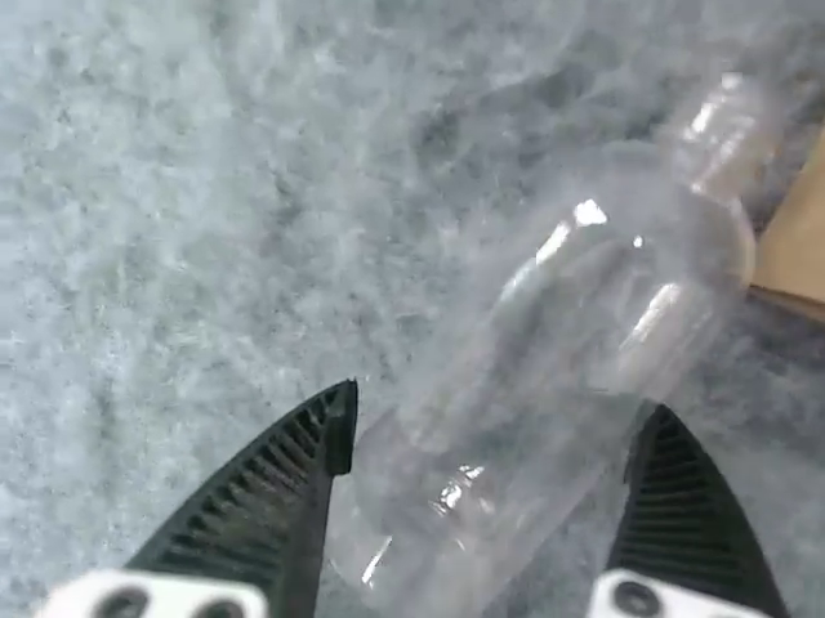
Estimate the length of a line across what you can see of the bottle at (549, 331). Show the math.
Actual size: about 5.0 cm
Opposite edges: (478, 276), (640, 401)
Size in pixels = sqrt((640 - 478)^2 + (401 - 276)^2) = 205 px
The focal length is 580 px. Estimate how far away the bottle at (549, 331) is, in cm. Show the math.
Depth = focal length * actual size / size in pixels = 580 * 5.0 / 205 = 14.1 cm
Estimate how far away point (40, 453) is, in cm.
18.6
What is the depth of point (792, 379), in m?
0.136
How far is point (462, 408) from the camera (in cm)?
14.9
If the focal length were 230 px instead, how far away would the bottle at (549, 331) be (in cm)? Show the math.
Depth = focal length * actual size / size in pixels = 230 * 5.0 / 205 = 5.6 cm
